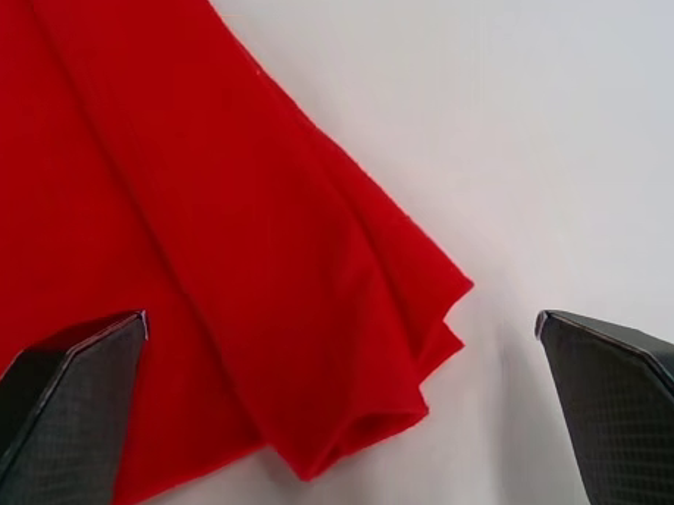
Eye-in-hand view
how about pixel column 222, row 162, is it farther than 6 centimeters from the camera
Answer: yes
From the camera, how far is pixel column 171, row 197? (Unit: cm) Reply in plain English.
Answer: The depth of pixel column 171, row 197 is 12.1 centimeters.
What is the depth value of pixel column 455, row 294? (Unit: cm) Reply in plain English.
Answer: The camera sees pixel column 455, row 294 at a depth of 10.9 centimeters.
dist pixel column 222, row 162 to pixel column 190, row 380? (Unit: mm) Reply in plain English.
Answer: The estimated distance from pixel column 190, row 380 to pixel column 222, row 162 is 48 millimeters.
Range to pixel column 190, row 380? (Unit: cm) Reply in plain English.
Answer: Measured from the camera, pixel column 190, row 380 is 10.4 centimeters away.
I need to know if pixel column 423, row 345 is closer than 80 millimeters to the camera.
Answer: no
